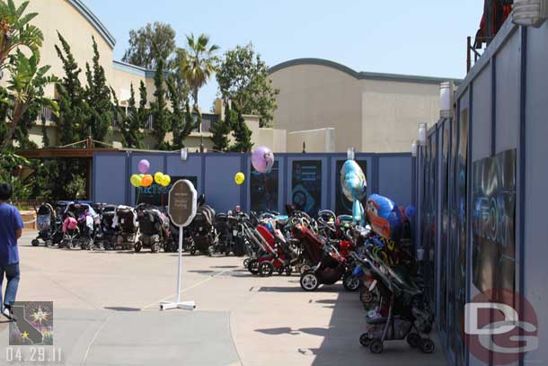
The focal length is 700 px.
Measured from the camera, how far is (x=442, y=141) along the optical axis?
8.41 metres

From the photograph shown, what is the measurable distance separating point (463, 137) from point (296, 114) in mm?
45800

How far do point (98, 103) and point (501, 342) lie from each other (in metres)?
35.7

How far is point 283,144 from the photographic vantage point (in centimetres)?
4369

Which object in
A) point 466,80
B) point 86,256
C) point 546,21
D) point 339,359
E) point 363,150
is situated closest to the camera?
point 546,21

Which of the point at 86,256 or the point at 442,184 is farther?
the point at 86,256

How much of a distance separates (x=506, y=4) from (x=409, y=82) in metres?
38.8

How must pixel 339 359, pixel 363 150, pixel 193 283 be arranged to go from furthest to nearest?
pixel 363 150 > pixel 193 283 > pixel 339 359

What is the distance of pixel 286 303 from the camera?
458 inches

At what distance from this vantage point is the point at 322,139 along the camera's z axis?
43.0 m

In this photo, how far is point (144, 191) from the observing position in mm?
24797

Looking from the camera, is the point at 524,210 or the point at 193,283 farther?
the point at 193,283

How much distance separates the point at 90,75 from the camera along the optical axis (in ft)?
125

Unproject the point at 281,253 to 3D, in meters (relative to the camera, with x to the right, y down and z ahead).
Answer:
(0.17, 1.52, 15.20)

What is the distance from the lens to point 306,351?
8164 millimetres

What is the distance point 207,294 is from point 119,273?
12.1 feet

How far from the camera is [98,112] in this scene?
3762cm

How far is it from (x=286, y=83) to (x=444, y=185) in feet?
150

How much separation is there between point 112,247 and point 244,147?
19.2m

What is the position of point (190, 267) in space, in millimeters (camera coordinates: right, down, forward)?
(-2031, 2064, 17078)

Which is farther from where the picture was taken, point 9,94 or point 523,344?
point 9,94

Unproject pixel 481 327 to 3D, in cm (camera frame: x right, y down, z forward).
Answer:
(151, 105, 506)

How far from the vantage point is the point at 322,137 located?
141 ft
